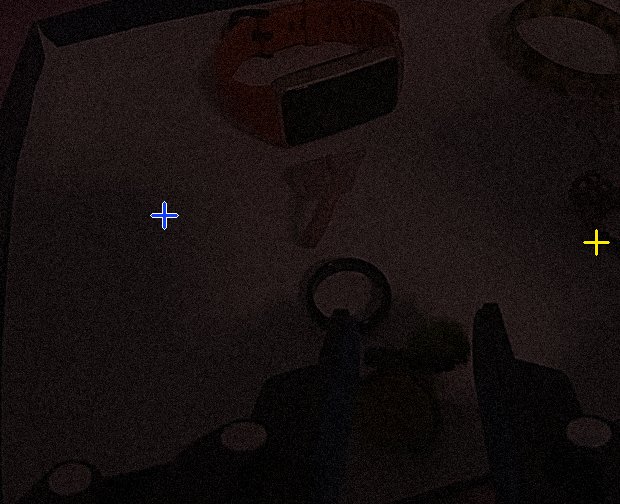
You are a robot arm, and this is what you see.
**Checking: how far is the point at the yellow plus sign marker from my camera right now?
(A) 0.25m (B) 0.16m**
(B)

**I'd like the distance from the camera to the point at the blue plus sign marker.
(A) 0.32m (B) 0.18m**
(B)

